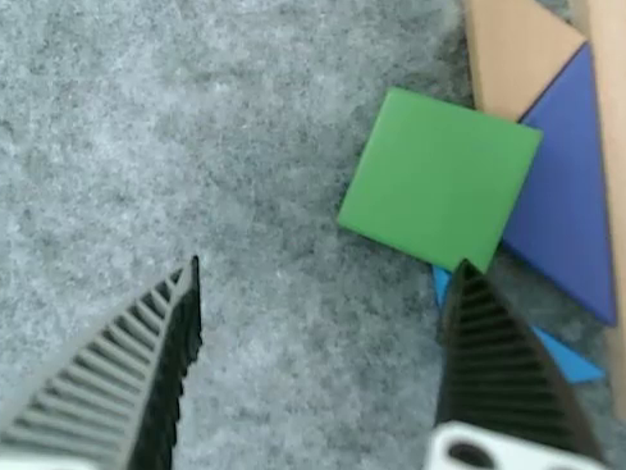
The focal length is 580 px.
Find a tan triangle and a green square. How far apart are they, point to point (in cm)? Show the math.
Tan triangle: at (521, 45), depth ~ 13.5 cm
Green square: at (442, 168), depth ~ 13.0 cm
Offset across the image ~ 3.5 cm
Depth offset = 13.5 - 13.0 = 0.5 cm
Straight-line distance = sqrt(offset across the image**2 + depth offset**2) = sqrt(3.5**2 + 0.5**2) = 3.5 cm
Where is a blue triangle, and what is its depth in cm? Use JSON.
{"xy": [556, 231], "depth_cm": 13.4}
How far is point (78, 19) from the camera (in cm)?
14.9
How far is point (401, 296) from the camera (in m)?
0.145
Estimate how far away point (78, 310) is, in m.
0.150
